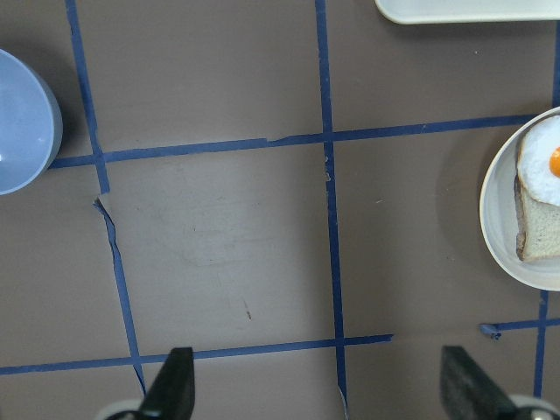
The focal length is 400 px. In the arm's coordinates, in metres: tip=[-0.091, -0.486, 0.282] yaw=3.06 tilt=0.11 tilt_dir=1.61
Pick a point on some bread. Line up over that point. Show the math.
Bread: pixel (537, 218)
Going straight down, the gripper lands at: (290, 207)
Error right in the picture ~ 0.261 m
Error up in the picture ~ -0.010 m
Picture right, in the arm's axes = (cos(yaw), sin(yaw)) = (cos(3.06), sin(3.06)) = (-0.997, 0.082)
Picture up, in the arm's axes = (-sin(yaw), cos(yaw)) = (-0.082, -0.997)
Move = error right * picture right + error up * picture up = 0.261 * (-0.997, 0.082) + (-0.010) * (-0.082, -0.997) = (-0.259, 0.031) m
Goal = tip + move = (-0.091, -0.486) + (-0.259, 0.031) = (-0.350, -0.455) m
Length of the move = sqrt((-0.259)**2 + 0.031**2) = 0.261 m
Lined up before the move (within 0.02 m)? 0.261 >= 0.02, so no
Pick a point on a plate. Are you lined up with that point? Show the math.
Plate: pixel (499, 218)
Going straight down, the gripper lands at: (290, 207)
Error right in the picture ~ 0.224 m
Error up in the picture ~ -0.012 m
Picture right, in the arm's axes = (cos(yaw), sin(yaw)) = (cos(3.06), sin(3.06)) = (-0.997, 0.082)
Picture up, in the arm's axes = (-sin(yaw), cos(yaw)) = (-0.082, -0.997)
Move = error right * picture right + error up * picture up = 0.224 * (-0.997, 0.082) + (-0.012) * (-0.082, -0.997) = (-0.222, 0.030) m
Goal = tip + move = (-0.091, -0.486) + (-0.222, 0.030) = (-0.313, -0.456) m
Length of the move = sqrt((-0.222)**2 + 0.030**2) = 0.224 m
Lined up (within 0.02 m)? 0.224 >= 0.02, so no
